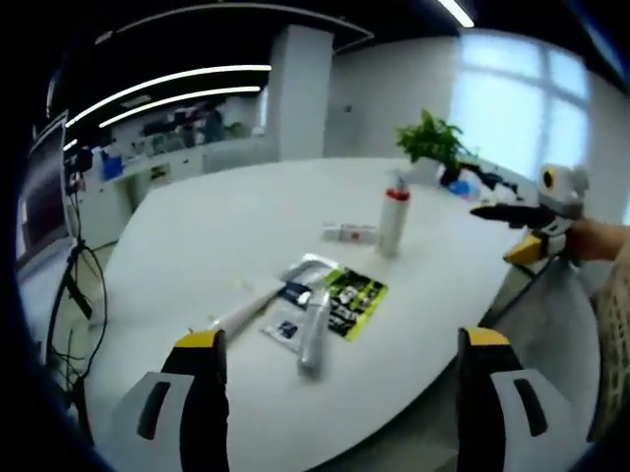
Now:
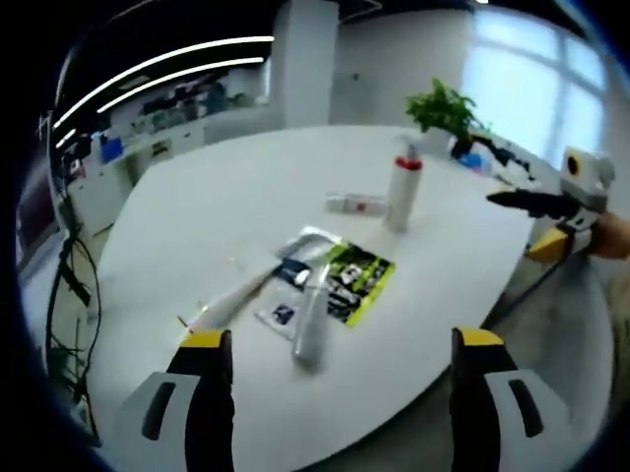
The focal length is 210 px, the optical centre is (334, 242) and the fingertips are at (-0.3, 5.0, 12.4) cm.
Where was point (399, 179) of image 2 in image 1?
[389, 209]
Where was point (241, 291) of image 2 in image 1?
[248, 309]
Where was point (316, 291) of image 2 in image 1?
[319, 308]
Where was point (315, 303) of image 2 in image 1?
[319, 319]
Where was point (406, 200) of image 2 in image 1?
[396, 228]
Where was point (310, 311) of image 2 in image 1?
[314, 326]
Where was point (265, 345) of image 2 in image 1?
[272, 356]
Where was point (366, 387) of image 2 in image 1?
[365, 393]
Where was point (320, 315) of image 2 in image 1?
[322, 329]
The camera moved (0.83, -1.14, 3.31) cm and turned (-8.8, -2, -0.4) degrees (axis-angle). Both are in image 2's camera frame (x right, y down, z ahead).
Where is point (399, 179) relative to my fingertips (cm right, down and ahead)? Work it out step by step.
Same point in image 1: (389, 209)
Lens distortion: small
With the camera's turn undone = (389, 209) rotated by (8.8, 2, 0.4) degrees = (399, 175)
Disparity in y = 175 - 179 = -4 px, too small to triangulate
Depth ~ 30.5 cm
Right of the camera ~ 10.0 cm
Down from the camera ~ -9.7 cm
From the fingertips = (right, down, depth) - fingertips = (10.0, -9.7, 30.5) - (-0.3, 5.0, 12.4) = (10.3, -14.7, 18.1) cm
If I closed now, would that point be between the fingertips? no
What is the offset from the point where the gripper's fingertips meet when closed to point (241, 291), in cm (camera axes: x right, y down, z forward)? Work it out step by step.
Same point in image 1: (248, 309)
Lens distortion: small
With the camera's turn undone = (248, 309) rotated by (8.8, 2, 0.4) degrees = (259, 274)
Disparity in x = 259 - 241 = 18 px
Pixels from centre = 259 - 334 = -75 px
Depth = (focal length * move right - pixels from centre * move ahead) / disparity = (210 * 0.83 - (-75) * 3.31) / 18 = (174.3 - (-248.25)) / 18 = 422.55 / 18 = 23.5 cm
Right of the camera ~ -11.4 cm
Down from the camera ~ 6.1 cm
From the fingertips = (right, down, depth) - fingertips = (-11.4, 6.1, 23.5) - (-0.3, 5.0, 12.4) = (-11.1, 1.1, 11.1) cm
If I closed now, would that point be between the fingertips? no
